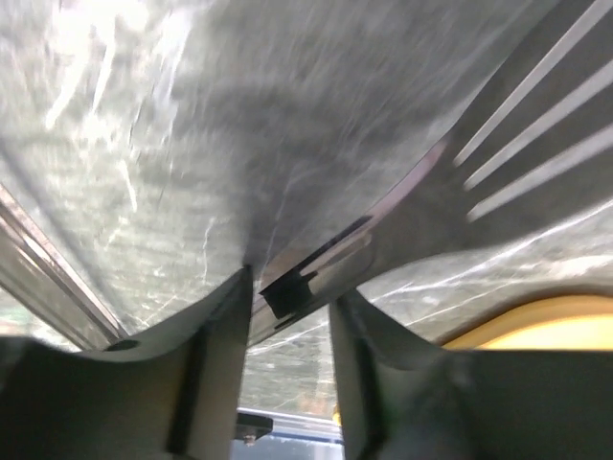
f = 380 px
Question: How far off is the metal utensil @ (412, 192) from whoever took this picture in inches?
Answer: 4.4

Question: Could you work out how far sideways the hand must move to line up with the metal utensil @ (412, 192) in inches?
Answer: right 1.5

